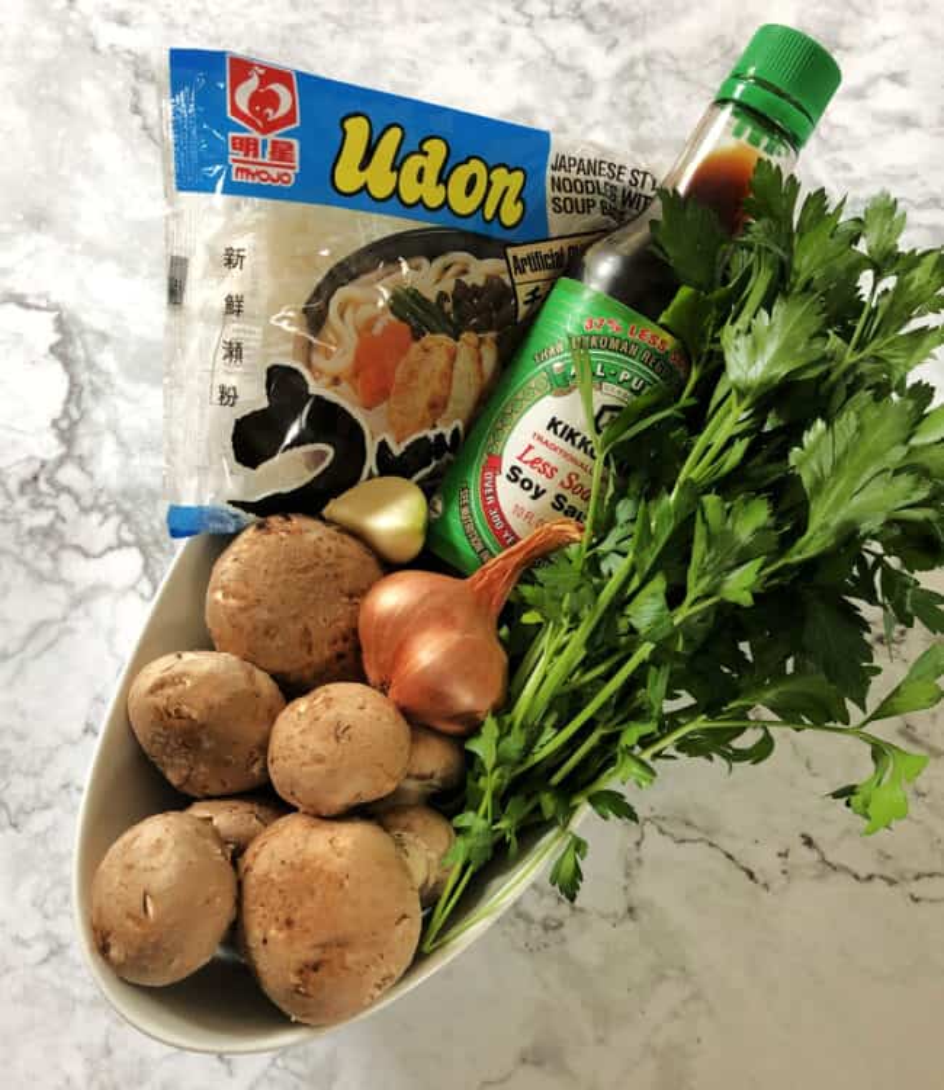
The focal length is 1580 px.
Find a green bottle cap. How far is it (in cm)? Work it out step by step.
Position in the image: (783, 79)
Edge pixels: (741, 54), (827, 105)
Span in pixels = √((827 - 741)² + (105 - 54)²) = 100 px
Real span ≈ 2.8 cm
Distance from the camera = focal length · real span / span in pixels = 1580 · 2.8 / 100 = 44.2 cm
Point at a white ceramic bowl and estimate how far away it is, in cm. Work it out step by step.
Position in the image: (143, 794)
Edge pixels: (125, 667), (308, 1038)
Span in pixels = √((308 - 125)² + (1038 - 667)²) = 414 px
Real span ≈ 11.6 cm
Distance from the camera = focal length · real span / span in pixels = 1580 · 11.6 / 414 = 44.3 cm
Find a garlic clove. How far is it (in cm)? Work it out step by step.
Position in the image: (384, 516)
Edge pixels: (337, 497), (424, 534)
Span in pixels = √((424 - 337)² + (534 - 497)²) = 95 px
Real span ≈ 2.9 cm
Distance from the camera = focal length · real span / span in pixels = 1580 · 2.9 / 95 = 48.2 cm
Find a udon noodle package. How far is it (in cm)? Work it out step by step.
Position in the image: (349, 276)
Edge pixels: (166, 481), (501, 124)
Span in pixels = √((501 - 166)² + (481 - 124)²) = 490 px
Real span ≈ 14.9 cm
Distance from the camera = focal length · real span / span in pixels = 1580 · 14.9 / 490 = 48.0 cm
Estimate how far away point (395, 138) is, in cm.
47.6
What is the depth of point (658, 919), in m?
0.506
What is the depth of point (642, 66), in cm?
54.1
